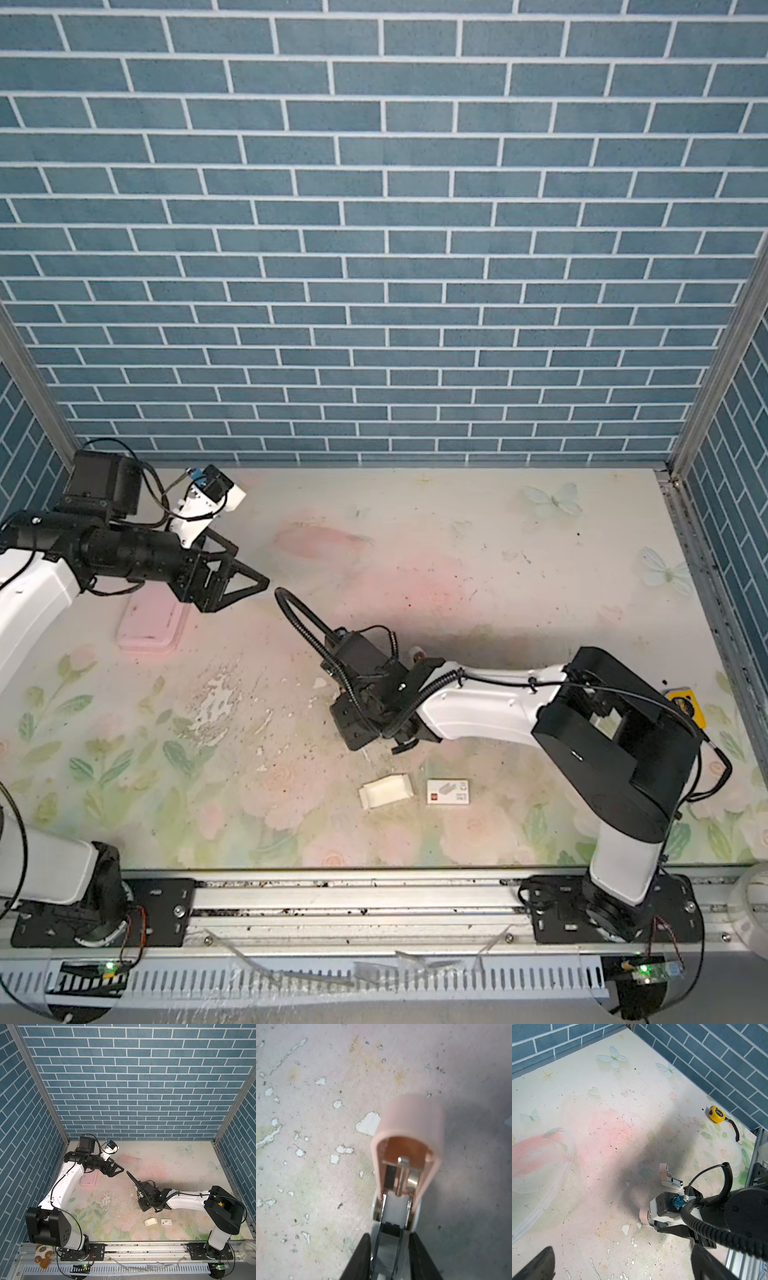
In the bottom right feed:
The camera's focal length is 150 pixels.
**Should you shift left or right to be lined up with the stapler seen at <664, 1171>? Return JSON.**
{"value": "right"}

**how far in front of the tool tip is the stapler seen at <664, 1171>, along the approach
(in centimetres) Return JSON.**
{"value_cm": 24.0}

